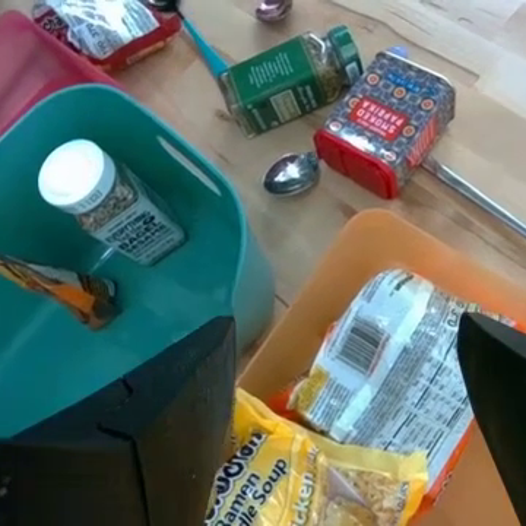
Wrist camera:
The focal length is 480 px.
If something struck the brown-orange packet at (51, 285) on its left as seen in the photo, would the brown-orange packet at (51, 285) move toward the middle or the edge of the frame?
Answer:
the middle
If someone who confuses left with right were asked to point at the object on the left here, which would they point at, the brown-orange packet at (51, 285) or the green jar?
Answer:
the green jar
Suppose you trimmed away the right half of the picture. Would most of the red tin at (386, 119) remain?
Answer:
no
